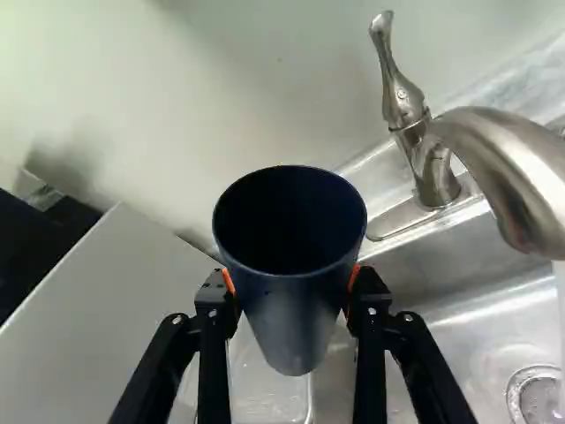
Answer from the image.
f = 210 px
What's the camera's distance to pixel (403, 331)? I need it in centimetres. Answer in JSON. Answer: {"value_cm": 11}
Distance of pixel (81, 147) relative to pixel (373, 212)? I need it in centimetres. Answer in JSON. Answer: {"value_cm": 59}
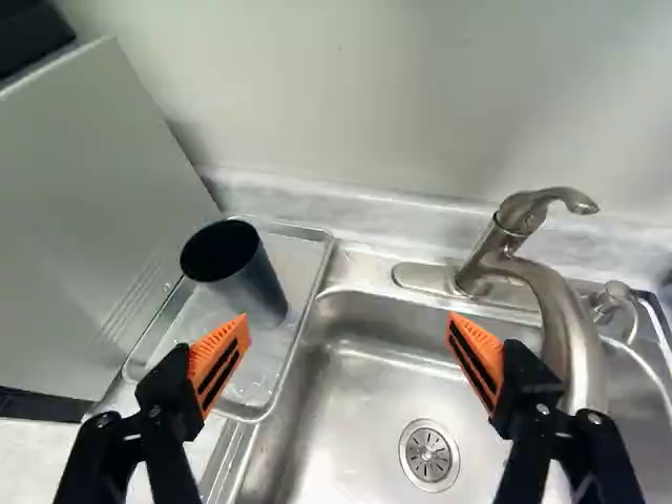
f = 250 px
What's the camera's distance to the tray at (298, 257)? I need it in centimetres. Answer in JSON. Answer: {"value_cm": 47}
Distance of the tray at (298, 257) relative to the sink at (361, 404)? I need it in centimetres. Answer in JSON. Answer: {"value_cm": 33}
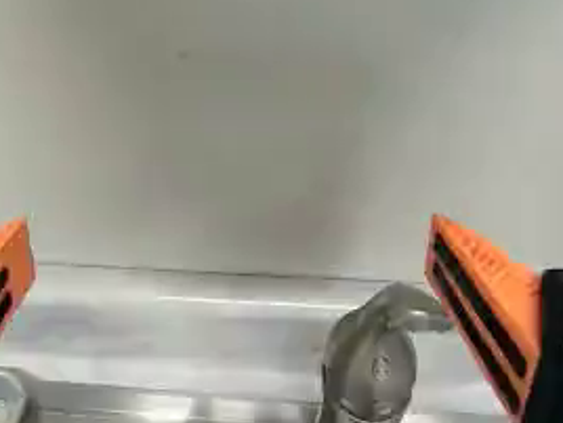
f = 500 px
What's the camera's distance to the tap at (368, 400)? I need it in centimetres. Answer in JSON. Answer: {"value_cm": 28}
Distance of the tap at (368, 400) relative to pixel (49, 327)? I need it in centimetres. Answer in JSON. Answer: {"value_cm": 28}
